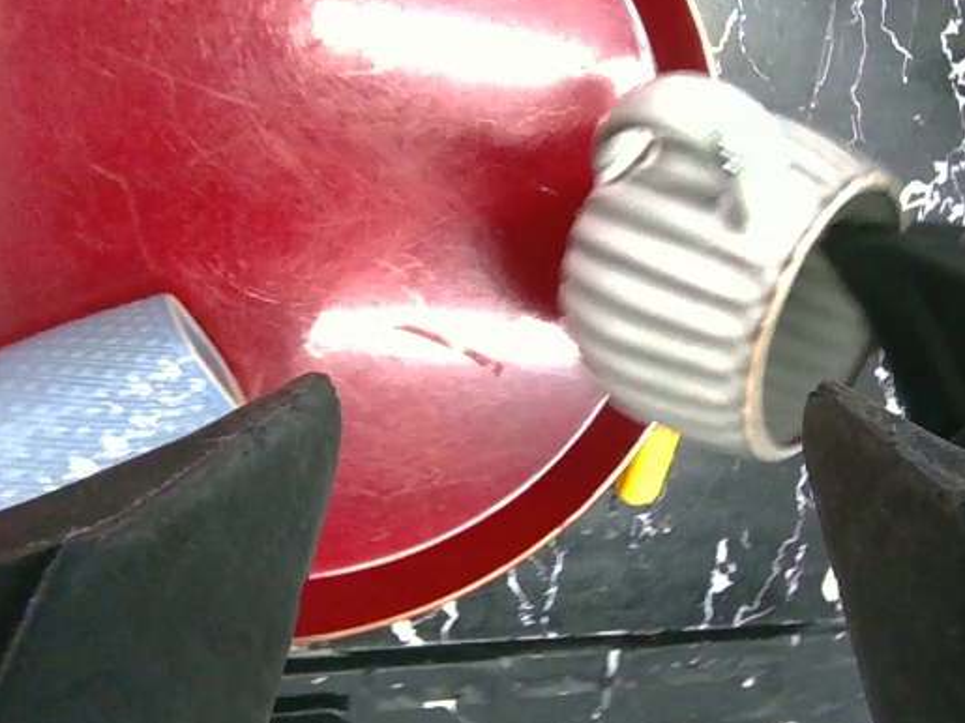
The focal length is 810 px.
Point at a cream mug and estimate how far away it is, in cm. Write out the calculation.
Pixel: (714, 323)
Endpoints: (684, 436), (766, 109)
Apparent size = √((766 - 684)² + (436 - 109)²) = 337 px
Physical size ≈ 9.0 cm
Depth = focal length × physical size / apparent size = 810 × 9.0 / 337 = 21.6 cm
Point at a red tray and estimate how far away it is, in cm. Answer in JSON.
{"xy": [218, 70], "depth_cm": 25.8}
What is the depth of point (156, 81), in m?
0.25
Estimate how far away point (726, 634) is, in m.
0.38
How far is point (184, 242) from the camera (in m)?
0.26
